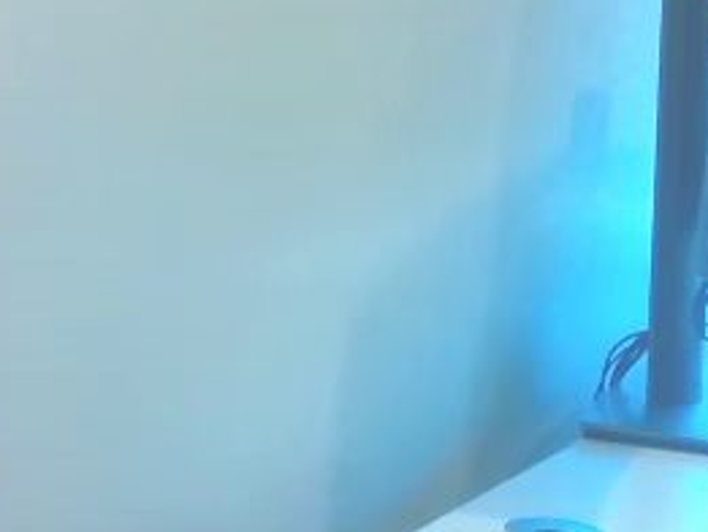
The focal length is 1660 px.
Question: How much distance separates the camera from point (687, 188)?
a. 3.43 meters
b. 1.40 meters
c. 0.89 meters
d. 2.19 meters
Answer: b

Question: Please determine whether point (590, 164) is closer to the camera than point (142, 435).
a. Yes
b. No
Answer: b

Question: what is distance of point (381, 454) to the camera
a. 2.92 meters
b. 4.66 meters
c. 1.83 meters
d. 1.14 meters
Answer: d

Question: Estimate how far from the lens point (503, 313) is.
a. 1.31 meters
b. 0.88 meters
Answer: a

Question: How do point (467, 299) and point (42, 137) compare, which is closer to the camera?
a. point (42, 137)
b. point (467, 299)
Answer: a

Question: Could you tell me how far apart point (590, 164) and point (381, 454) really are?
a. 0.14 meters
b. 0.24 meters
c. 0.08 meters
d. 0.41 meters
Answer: d

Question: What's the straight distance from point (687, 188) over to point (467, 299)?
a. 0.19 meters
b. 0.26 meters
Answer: b

